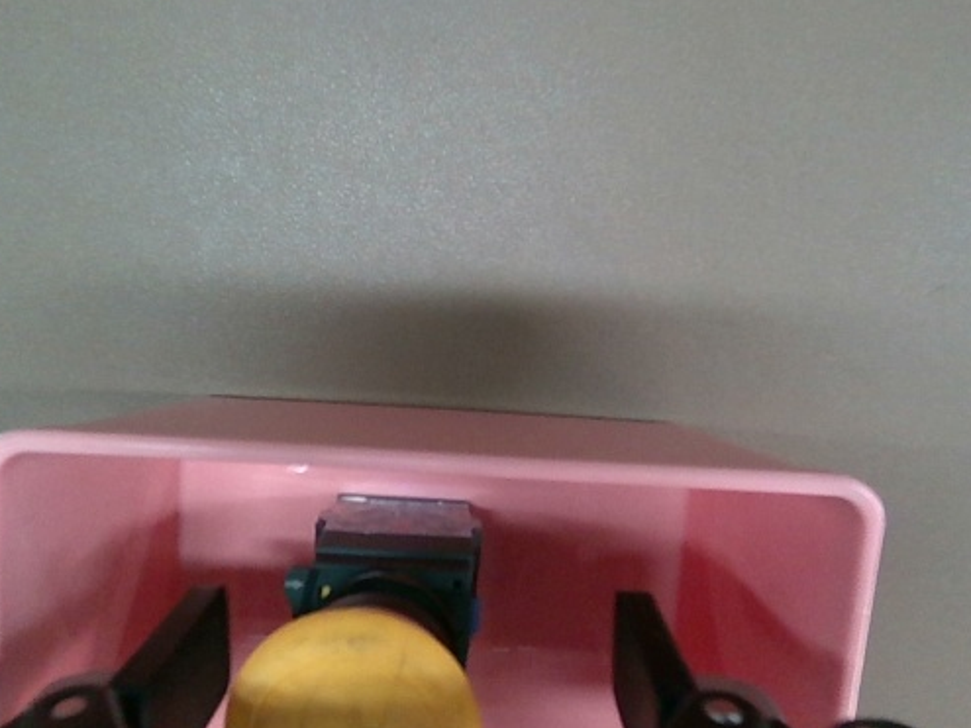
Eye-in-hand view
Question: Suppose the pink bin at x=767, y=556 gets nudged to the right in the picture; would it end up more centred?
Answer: No

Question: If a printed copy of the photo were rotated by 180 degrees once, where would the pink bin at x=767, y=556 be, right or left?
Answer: Left

